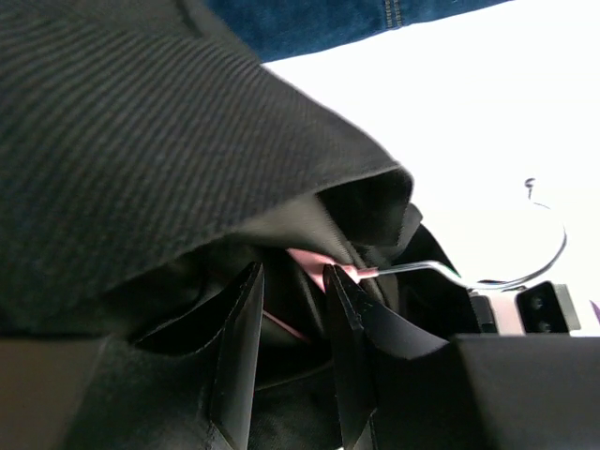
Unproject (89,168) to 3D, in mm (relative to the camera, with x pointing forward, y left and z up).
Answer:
(95, 56, 16)

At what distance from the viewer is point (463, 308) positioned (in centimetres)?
26.5

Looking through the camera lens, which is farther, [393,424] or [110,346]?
[393,424]

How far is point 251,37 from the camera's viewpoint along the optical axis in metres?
0.29

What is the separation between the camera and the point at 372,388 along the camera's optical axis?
0.07m

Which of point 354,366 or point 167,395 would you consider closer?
point 167,395

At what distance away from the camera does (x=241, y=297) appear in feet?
0.35

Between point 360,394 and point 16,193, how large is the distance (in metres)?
0.10

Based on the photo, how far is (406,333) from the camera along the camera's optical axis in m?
0.08

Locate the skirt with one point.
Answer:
(141, 141)

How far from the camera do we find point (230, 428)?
89mm

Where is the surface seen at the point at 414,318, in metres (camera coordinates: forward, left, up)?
(0.271, -0.084, -0.067)

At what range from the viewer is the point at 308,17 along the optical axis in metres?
0.28

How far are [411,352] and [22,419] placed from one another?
56mm

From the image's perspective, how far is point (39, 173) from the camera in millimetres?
91

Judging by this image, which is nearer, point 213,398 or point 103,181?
point 213,398

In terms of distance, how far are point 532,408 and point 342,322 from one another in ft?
0.27

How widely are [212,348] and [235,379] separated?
1.21 inches
